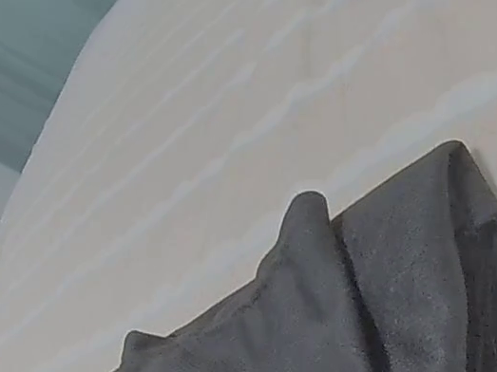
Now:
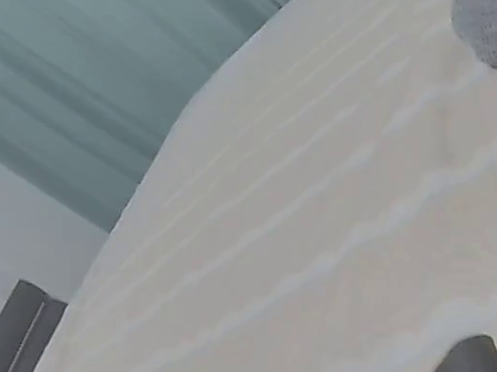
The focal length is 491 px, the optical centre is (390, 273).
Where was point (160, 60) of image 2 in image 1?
out of view
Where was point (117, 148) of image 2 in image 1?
[18, 88]
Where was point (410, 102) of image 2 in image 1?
[284, 26]
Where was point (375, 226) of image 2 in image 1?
[250, 133]
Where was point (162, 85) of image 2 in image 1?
[67, 17]
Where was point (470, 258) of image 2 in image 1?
[316, 150]
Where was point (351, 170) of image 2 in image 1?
[234, 88]
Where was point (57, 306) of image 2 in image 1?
out of view
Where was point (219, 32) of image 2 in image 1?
out of view
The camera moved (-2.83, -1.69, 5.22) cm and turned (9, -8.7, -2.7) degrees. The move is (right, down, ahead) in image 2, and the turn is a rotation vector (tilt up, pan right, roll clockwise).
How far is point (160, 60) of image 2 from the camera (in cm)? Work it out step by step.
Match in image 1: out of view, so can't triangulate
Estimated depth ≈ 164.0 cm
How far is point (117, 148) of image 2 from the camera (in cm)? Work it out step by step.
Match in image 1: (18, 88)
Lens distortion: too large to triangulate
Estimated depth ≈ 197.5 cm
